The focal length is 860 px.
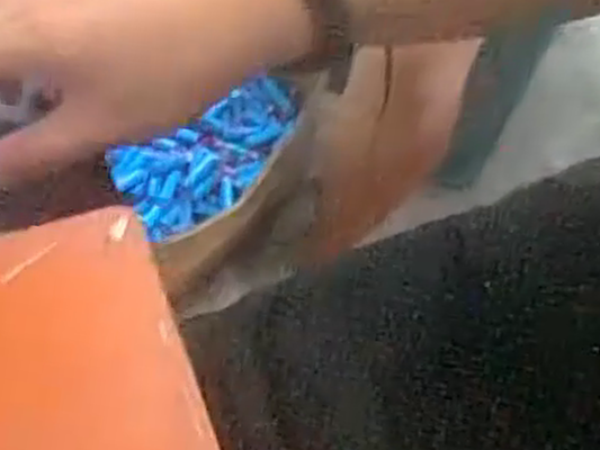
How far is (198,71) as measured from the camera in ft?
1.07

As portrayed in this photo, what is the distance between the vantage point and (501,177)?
138.0cm

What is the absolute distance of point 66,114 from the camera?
0.32 m

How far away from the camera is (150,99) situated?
0.33 m

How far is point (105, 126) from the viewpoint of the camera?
1.069ft

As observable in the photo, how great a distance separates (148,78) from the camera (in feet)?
1.06

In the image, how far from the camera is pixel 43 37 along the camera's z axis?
12.11 inches

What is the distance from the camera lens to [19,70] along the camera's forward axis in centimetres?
31.3

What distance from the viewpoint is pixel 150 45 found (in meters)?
0.32
